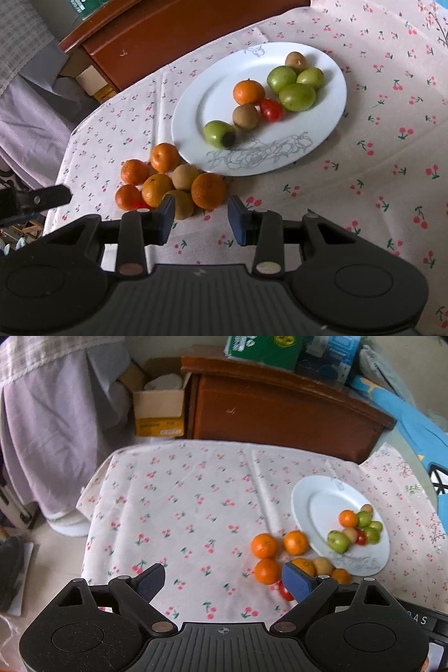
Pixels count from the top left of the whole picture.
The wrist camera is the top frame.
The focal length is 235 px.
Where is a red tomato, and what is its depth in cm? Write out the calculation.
Location: (271, 110)
Opposite edges: (259, 110), (282, 110)
Apparent size = 282 - 259 = 23 px
Physical size ~ 2.2 cm
Distance from the camera = focal length * physical size / apparent size = 235 * 2.2 / 23 = 22.5 cm
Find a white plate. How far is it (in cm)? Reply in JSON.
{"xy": [202, 110], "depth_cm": 28.6}
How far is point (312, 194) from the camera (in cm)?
16.3
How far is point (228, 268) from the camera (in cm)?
5.7
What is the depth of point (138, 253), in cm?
6.4
